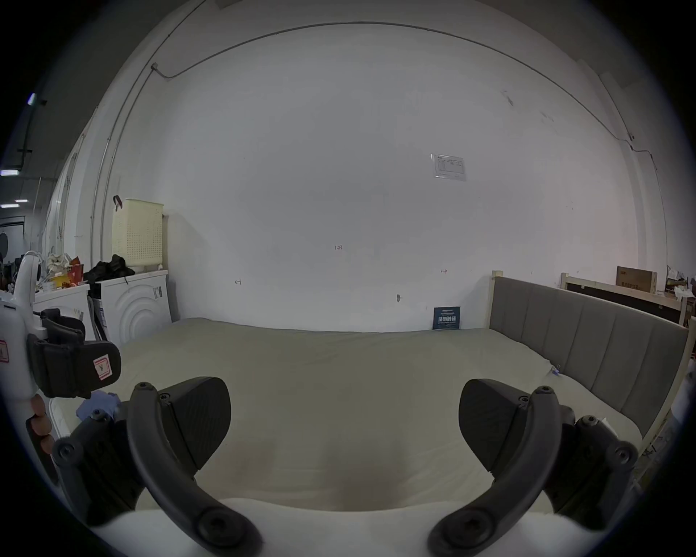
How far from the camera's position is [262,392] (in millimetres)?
543

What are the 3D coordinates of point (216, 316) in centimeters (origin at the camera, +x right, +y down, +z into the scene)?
(-90.2, 25.8, 120.8)

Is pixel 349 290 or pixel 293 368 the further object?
pixel 349 290

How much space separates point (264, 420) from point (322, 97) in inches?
65.09

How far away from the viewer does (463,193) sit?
3.445ft

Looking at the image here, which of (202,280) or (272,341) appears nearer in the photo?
(272,341)

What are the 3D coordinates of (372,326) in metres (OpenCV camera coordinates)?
(0.139, 0.276, 1.160)

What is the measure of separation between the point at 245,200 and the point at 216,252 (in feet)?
1.28

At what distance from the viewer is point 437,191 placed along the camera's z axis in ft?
3.47

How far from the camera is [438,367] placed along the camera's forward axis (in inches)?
26.90

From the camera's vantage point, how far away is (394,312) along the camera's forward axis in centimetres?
114.8

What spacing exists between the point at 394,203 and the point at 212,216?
1.16 metres

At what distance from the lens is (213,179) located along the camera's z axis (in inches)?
43.38

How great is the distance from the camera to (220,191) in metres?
1.11

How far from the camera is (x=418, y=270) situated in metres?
1.12

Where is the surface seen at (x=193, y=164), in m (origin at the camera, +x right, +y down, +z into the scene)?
(-1.151, -0.848, 1.088)

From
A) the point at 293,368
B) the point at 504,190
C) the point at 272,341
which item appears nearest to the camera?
the point at 293,368

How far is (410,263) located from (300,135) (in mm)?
1019

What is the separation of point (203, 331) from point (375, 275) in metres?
1.05

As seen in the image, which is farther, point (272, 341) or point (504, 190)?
point (504, 190)

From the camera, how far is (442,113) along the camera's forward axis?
0.98m

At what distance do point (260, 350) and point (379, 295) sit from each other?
68.6cm

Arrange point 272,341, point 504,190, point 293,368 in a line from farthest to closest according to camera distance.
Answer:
point 504,190
point 272,341
point 293,368
